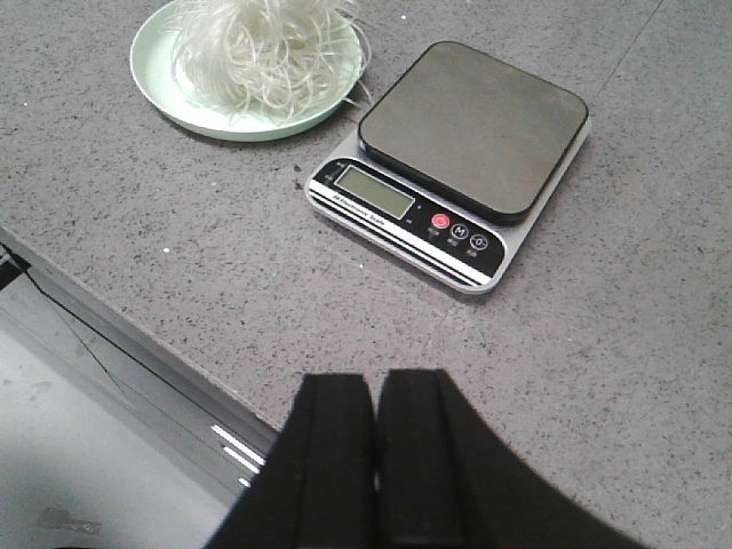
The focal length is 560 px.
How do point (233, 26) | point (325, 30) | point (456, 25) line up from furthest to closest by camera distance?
point (456, 25)
point (325, 30)
point (233, 26)

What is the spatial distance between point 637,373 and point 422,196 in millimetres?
176

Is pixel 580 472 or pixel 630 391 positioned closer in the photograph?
pixel 580 472

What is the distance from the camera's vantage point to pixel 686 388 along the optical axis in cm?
35.0

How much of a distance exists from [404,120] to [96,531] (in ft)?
3.232

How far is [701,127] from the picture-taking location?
0.483 m

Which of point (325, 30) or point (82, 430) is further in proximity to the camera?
point (82, 430)

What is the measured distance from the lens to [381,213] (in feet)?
1.243

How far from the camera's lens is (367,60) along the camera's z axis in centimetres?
49.5

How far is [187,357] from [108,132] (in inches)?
7.87

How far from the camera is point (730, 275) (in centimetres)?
40.0

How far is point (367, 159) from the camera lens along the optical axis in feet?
1.321

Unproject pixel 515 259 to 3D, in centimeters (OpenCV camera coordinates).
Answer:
(10.6, -0.2, 39.2)

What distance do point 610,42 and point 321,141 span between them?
0.306 metres

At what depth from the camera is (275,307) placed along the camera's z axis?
0.358 metres

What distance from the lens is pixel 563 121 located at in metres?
0.419

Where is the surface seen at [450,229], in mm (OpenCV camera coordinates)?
(58, -21, 375)

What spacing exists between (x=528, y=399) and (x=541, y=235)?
0.125m

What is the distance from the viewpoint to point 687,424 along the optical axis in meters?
0.337

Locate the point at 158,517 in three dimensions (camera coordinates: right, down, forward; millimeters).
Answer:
(-373, 468, 1038)

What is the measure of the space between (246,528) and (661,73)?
0.571m

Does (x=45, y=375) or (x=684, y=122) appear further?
(x=45, y=375)

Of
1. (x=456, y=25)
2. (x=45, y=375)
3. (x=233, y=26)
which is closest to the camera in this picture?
(x=233, y=26)
